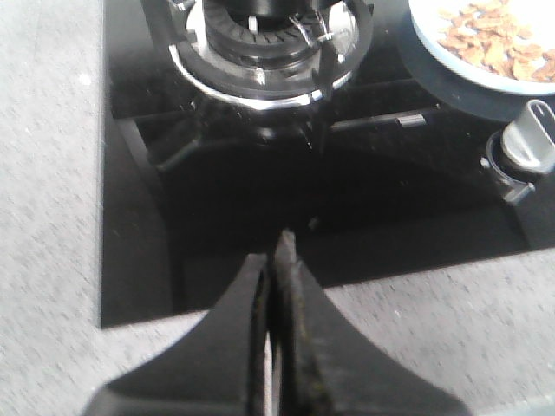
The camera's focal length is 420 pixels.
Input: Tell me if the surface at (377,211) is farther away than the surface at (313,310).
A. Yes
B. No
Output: A
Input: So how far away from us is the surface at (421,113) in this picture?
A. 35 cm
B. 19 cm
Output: A
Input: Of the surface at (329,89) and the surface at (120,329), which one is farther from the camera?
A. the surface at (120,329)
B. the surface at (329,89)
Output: B
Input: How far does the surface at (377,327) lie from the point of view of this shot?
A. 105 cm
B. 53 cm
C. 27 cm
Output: C
